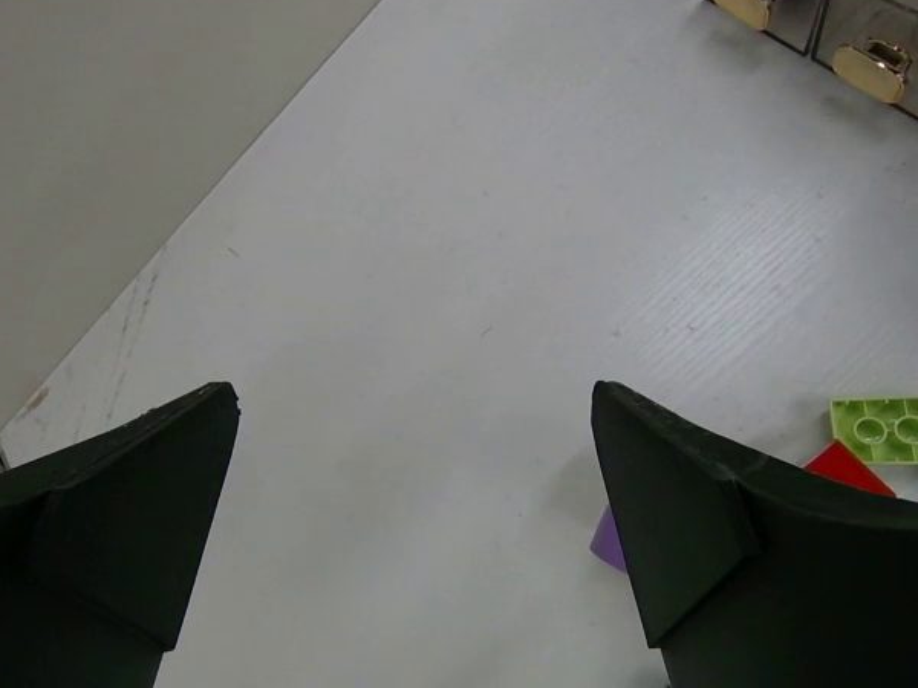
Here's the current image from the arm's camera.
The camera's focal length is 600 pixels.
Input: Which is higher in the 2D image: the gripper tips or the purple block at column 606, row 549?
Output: The gripper tips
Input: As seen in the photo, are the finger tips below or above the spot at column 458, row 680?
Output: Above
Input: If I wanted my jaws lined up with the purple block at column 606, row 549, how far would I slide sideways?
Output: Right 3.3 in
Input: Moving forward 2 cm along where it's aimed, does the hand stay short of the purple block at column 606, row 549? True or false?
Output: False
